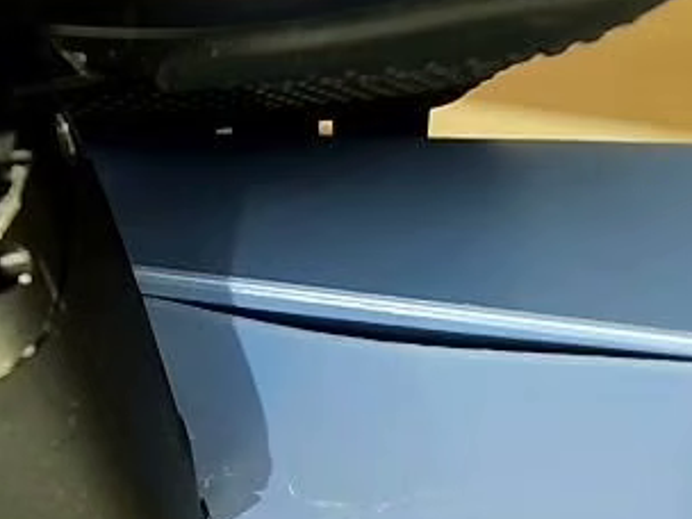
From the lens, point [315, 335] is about 8.5 centimeters away.
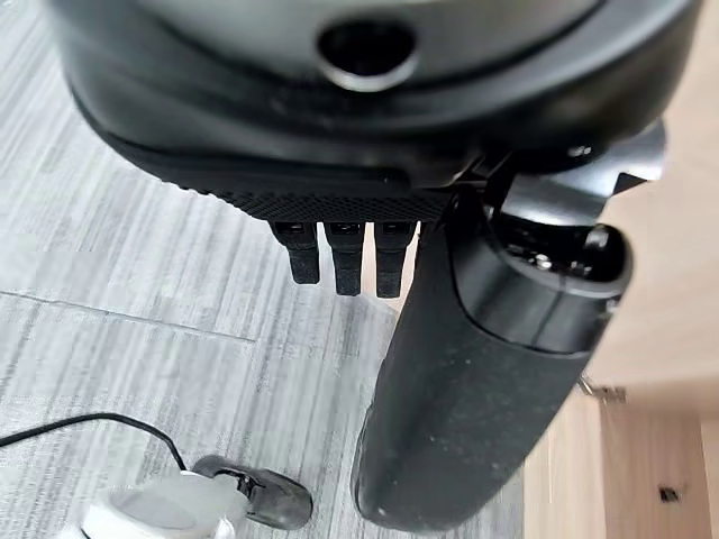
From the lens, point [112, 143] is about 6.1 centimeters away.
